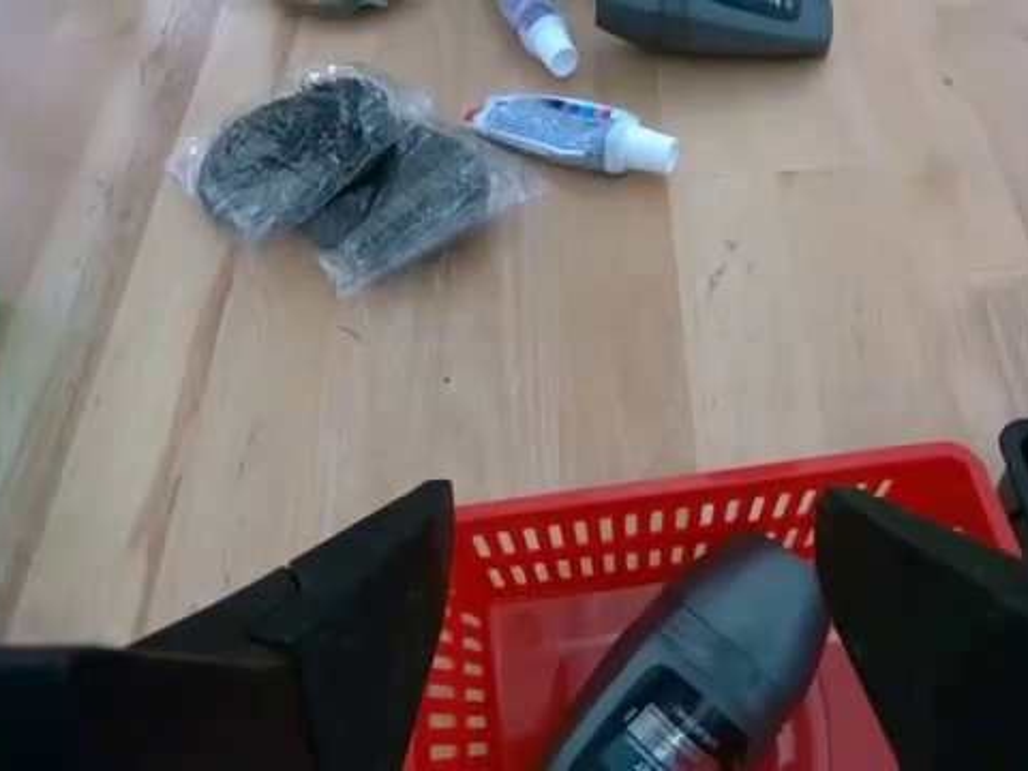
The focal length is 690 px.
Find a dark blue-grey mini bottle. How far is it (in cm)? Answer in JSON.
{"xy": [699, 664], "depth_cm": 16.5}
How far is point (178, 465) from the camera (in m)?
0.250
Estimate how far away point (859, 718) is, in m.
0.198
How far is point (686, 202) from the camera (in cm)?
29.0
